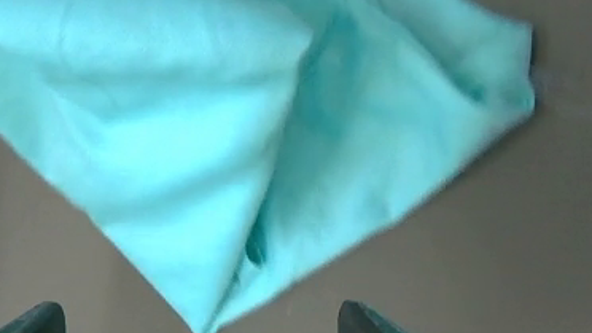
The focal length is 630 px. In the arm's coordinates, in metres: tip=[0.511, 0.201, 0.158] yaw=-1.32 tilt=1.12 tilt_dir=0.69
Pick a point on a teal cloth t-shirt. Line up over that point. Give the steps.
Teal cloth t-shirt: at (233, 80)
Where the gripper would land: (425, 300)
Gap right in the image ≈ -0.039 m
Gap up in the image ≈ 0.079 m
Image right, in the arm's axes = (cos(yaw), sin(yaw)) = (cos(-1.32), sin(-1.32)) = (0.248, -0.969)
Image up, in the arm's axes = (-sin(yaw), cos(yaw)) = (0.969, 0.248)
Move = gap right × image right + gap up × image up = -0.039 × (0.248, -0.969) + 0.079 × (0.969, 0.248) = (0.067, 0.057) m
Target = tip + move = (0.511, 0.201) + (0.067, 0.057) = (0.578, 0.258) m
Distance to move = √(0.067² + 0.057²) = 0.088 m
Lined up to begin with (within 0.02 m)? 0.088 ≥ 0.02, so no
